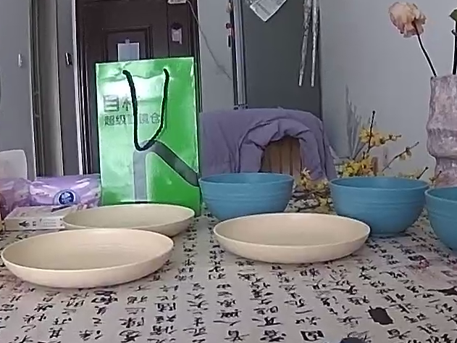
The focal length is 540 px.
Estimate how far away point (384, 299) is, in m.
0.472
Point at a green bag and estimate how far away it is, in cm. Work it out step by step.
Pixel: (149, 147)
Edge pixels: (98, 138), (197, 134)
Apparent size = sqrt((197 - 98)**2 + (138 - 134)**2) = 99 px
True size ~ 16.8 cm
Depth = focal length * true size / apparent size = 540 * 16.8 / 99 = 91.6 cm
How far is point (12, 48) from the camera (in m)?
3.357
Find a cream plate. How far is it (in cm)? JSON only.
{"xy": [286, 248], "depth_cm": 57.6}
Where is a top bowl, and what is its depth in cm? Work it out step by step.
Pixel: (237, 193)
Edge pixels: (204, 199), (293, 188)
Apparent size = sqrt((293 - 204)**2 + (199 - 188)**2) = 90 px
True size ~ 13.3 cm
Depth = focal length * true size / apparent size = 540 * 13.3 / 90 = 79.8 cm
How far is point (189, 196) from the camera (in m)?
0.921
